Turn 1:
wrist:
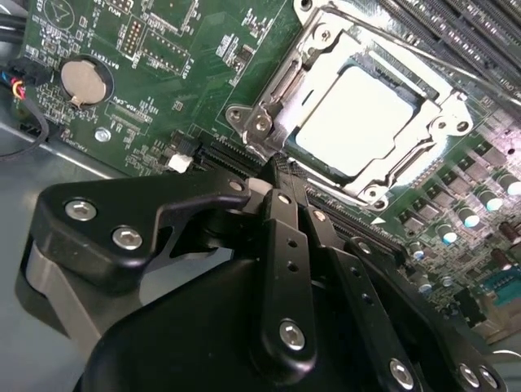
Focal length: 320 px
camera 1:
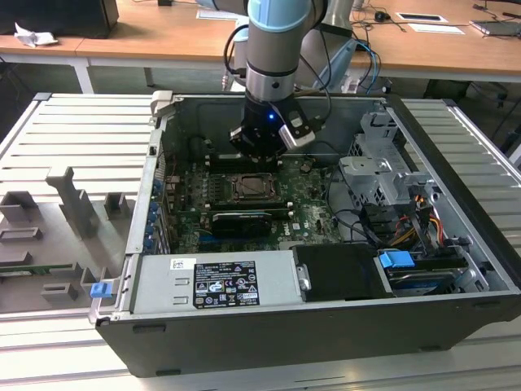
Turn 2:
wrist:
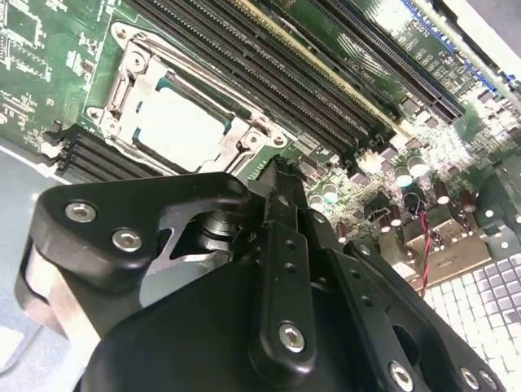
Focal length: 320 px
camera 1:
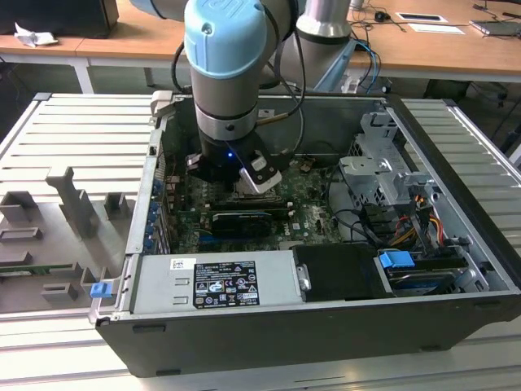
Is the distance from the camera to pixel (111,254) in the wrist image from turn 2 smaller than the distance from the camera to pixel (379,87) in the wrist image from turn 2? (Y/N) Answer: Y
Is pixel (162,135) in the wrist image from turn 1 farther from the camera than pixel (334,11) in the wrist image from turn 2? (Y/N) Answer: Y
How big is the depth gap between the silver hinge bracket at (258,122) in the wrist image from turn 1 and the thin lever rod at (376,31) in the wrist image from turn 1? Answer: 2.1 centimeters
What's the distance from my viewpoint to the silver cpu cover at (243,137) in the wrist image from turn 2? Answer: 17.6 centimeters
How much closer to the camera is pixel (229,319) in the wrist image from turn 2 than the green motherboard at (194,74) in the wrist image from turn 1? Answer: 7.8 centimeters
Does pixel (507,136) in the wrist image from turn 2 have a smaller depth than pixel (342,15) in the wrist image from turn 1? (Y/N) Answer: N
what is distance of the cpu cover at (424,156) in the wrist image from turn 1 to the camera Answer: 16.0 centimeters
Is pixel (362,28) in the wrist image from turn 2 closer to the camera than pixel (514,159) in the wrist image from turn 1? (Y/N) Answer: Y
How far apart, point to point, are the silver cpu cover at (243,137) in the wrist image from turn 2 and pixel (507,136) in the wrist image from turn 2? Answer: 13.1 centimeters
